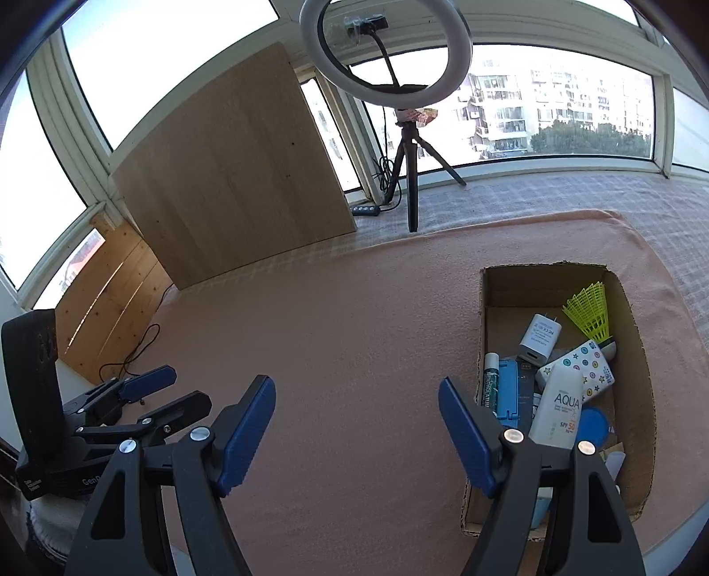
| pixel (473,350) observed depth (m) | 0.287 |
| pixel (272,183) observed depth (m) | 0.469 |
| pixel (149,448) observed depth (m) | 0.063 |
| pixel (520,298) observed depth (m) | 0.285 |
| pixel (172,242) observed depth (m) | 0.567 |
